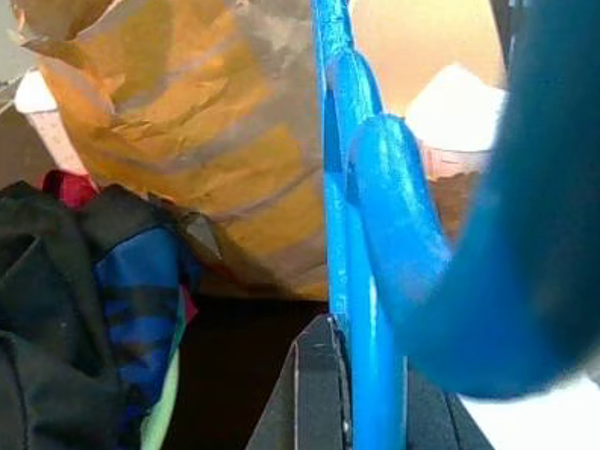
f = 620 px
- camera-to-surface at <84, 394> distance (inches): 10.6
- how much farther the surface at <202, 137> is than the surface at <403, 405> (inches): 10.5
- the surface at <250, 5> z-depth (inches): 13.3
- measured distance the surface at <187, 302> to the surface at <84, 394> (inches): 4.1
